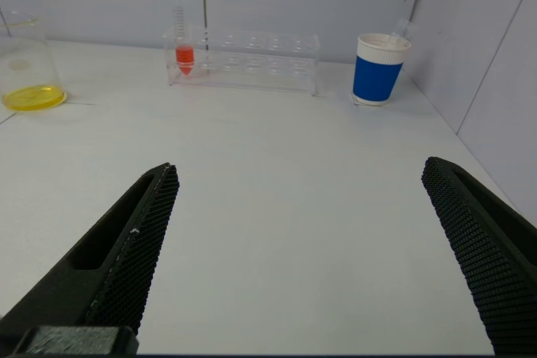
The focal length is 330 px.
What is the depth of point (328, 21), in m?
0.631
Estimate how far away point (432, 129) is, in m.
0.465
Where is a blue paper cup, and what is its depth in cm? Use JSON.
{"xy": [380, 55], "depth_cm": 45.6}
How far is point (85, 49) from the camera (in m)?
0.622
